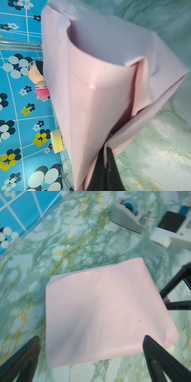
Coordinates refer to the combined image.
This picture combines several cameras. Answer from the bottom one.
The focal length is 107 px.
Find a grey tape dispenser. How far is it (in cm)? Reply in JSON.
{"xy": [128, 215], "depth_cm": 32.0}
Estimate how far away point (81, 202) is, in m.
0.412
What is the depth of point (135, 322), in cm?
17.4
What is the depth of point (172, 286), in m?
0.184
